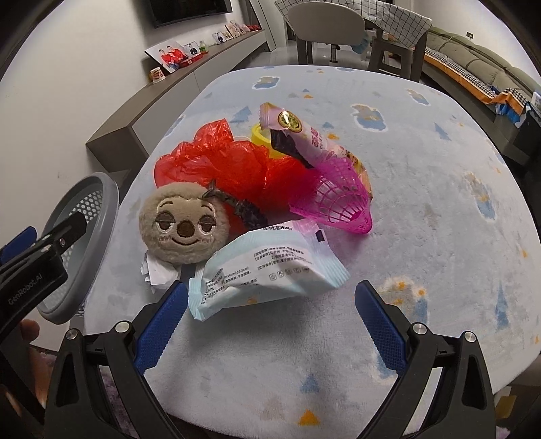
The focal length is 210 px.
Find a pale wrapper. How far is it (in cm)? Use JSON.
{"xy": [266, 274], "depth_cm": 11.5}
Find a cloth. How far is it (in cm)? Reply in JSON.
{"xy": [422, 216], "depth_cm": 17.4}
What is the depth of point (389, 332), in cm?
6.9
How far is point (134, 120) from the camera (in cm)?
53.1
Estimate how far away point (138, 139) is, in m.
0.576
